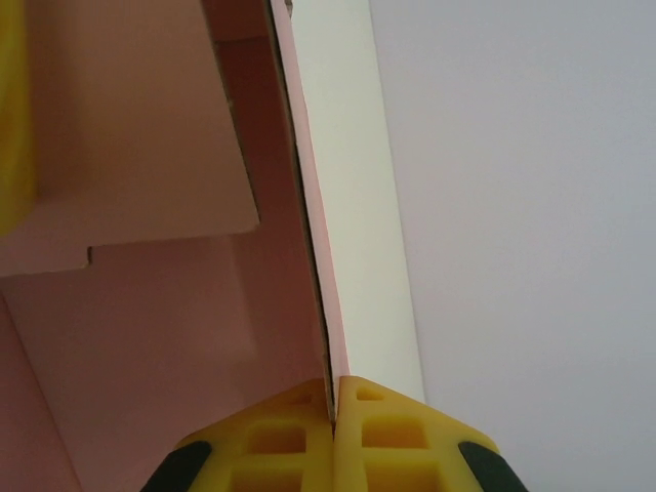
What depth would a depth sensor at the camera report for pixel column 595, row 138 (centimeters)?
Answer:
Approximately 39.2 cm.
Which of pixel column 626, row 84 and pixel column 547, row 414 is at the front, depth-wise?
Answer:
Pixel column 626, row 84.
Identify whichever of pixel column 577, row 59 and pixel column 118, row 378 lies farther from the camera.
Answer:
Pixel column 577, row 59.
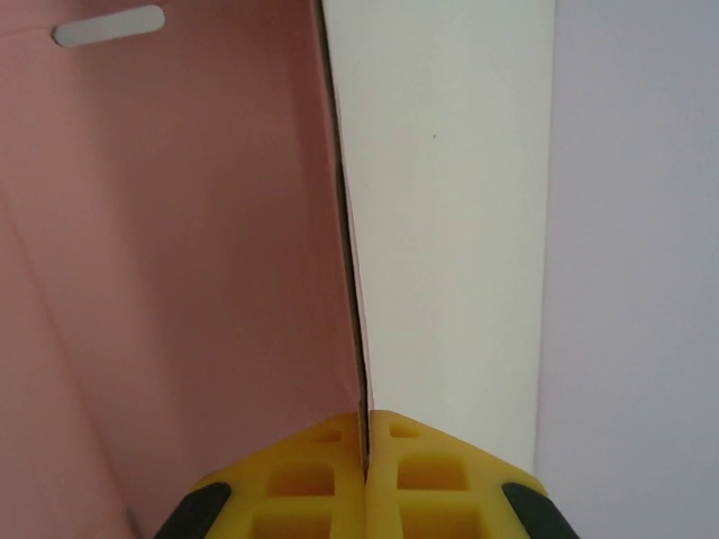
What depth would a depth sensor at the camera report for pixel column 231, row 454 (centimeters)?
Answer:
Approximately 18.3 cm.
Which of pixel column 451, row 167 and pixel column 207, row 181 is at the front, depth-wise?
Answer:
Pixel column 207, row 181.
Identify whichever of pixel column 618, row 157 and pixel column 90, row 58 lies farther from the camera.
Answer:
Pixel column 618, row 157.
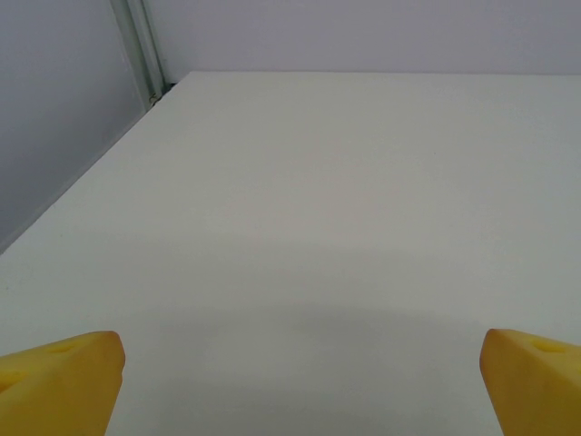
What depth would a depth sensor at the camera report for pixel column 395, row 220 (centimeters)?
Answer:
Approximately 24.5 cm.
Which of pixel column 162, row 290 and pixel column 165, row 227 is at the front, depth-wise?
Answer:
Pixel column 162, row 290.
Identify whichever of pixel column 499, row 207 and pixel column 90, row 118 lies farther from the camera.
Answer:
Pixel column 90, row 118.
